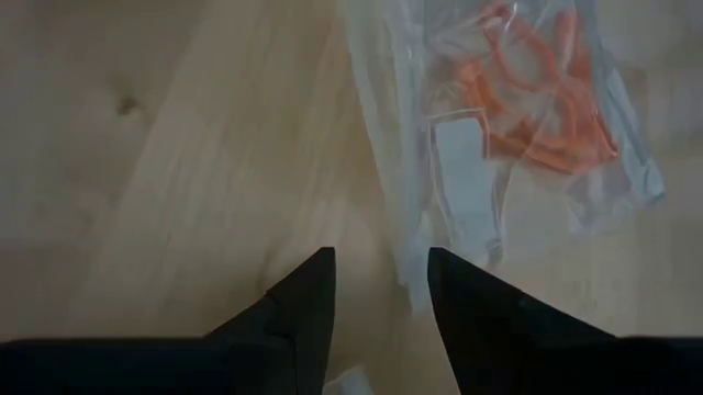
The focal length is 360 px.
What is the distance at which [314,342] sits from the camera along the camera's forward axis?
0.079 meters

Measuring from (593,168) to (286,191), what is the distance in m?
0.143

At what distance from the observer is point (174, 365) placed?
0.035 meters

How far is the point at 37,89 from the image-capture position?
100 mm

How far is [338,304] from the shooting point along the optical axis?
111 millimetres

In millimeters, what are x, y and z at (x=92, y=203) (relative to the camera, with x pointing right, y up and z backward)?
(-72, -1, -97)

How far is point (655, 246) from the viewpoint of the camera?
165 millimetres

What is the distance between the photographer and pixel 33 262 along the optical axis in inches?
3.52

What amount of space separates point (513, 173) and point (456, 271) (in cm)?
7.8

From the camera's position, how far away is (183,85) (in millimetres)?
113

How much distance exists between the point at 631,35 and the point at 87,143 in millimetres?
269

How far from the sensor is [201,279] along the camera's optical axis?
101 mm

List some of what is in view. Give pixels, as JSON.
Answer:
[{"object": "clear bag", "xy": [516, 122]}, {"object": "orange rubber bands", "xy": [544, 104]}]

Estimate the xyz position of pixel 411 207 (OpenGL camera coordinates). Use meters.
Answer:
(0.021, -0.003, -0.128)

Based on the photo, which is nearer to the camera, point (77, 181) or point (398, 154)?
point (77, 181)

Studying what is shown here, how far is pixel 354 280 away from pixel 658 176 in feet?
0.563

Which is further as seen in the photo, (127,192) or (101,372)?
(127,192)

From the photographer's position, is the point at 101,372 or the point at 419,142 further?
the point at 419,142
